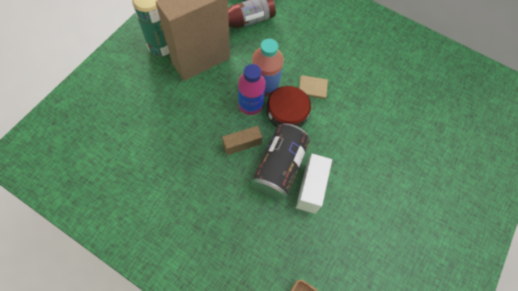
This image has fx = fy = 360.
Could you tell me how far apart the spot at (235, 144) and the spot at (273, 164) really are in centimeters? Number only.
8.9
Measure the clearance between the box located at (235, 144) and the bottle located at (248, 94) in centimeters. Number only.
4.0
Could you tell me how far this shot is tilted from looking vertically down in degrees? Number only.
24
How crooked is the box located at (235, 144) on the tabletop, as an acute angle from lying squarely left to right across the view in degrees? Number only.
21
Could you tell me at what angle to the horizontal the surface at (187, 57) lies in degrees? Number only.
90
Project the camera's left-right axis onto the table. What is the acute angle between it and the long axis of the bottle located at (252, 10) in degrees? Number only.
24
